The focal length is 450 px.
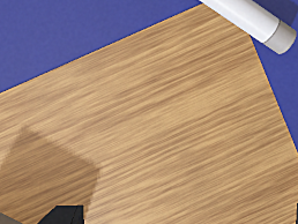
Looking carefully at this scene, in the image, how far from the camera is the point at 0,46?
28.5cm

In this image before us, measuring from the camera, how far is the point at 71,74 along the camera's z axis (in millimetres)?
291

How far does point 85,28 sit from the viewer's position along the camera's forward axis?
28.5 cm

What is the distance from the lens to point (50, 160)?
30.4 centimetres

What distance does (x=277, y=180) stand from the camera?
31.8 centimetres

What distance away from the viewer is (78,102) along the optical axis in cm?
29.5

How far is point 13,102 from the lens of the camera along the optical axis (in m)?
0.29

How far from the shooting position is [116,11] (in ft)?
0.93

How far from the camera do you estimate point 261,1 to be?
0.29m
